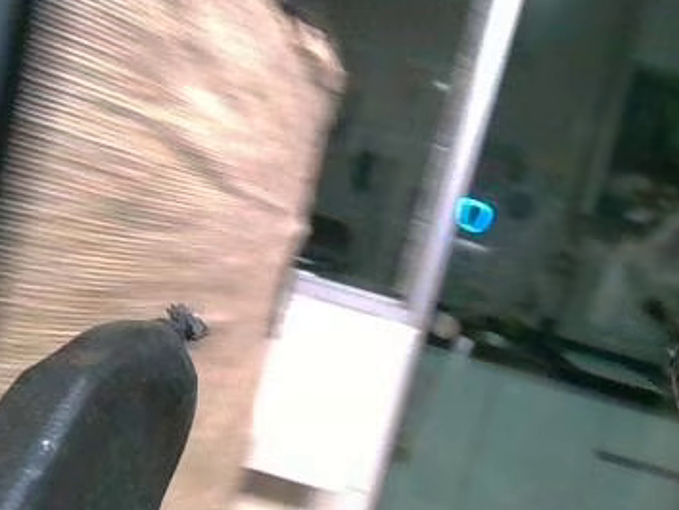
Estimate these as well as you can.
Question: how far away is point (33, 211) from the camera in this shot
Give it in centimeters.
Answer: approx. 20 cm

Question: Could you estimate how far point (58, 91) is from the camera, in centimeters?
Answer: approx. 20 cm

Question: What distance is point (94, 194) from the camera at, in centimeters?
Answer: approx. 22 cm

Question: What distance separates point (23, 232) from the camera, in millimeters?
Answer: approx. 204 mm

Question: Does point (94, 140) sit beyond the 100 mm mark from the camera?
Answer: yep

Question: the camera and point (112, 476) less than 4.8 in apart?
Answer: yep

